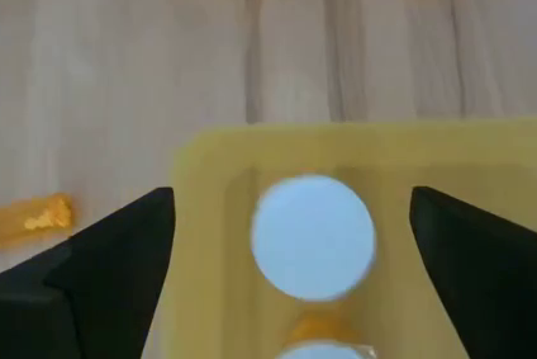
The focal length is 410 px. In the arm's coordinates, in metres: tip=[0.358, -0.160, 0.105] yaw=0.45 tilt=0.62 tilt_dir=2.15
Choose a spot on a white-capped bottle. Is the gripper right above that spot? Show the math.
White-capped bottle: pixel (314, 236)
Going straight down, the gripper lands at: (296, 218)
Offset right in the picture ~ 0.006 m
Offset up in the picture ~ -0.006 m
Picture right, in the arm's axes = (cos(yaw), sin(yaw)) = (cos(0.45), sin(0.45)) = (0.900, 0.435)
Picture up, in the arm's axes = (-sin(yaw), cos(yaw)) = (-0.435, 0.900)
Move = offset right * picture right + offset up * picture up = 0.006 * (0.900, 0.435) + (-0.006) * (-0.435, 0.900) = (0.008, -0.003) m
New position = tip + move = (0.358, -0.160) + (0.008, -0.003) = (0.366, -0.163) m
Length of the move = sqrt(0.008**2 + (-0.003)**2) = 0.009 m
Lined up (within 0.02 m)? 0.009 < 0.02, so yes
